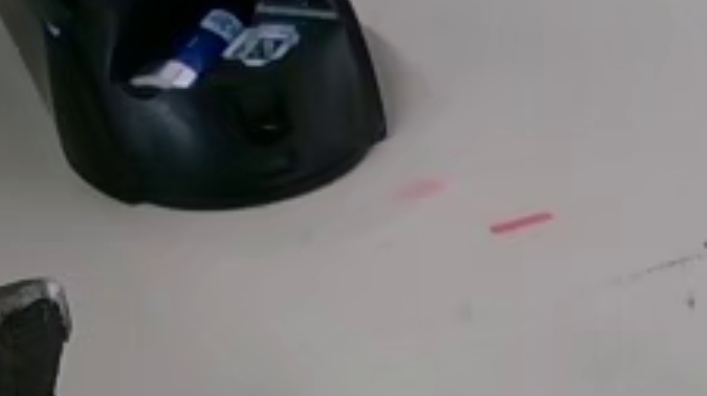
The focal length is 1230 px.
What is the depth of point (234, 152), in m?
0.219
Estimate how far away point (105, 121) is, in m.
0.218
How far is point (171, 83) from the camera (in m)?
0.217
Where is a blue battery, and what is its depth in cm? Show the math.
Position in the image: (199, 51)
Opposite edges: (155, 89), (233, 20)
Size in the image = sqrt((233 - 155)**2 + (89 - 20)**2) = 104 px
Physical size ~ 1.9 cm
Distance from the camera = focal length * physical size / size in the image = 1230 * 1.9 / 104 = 22.5 cm
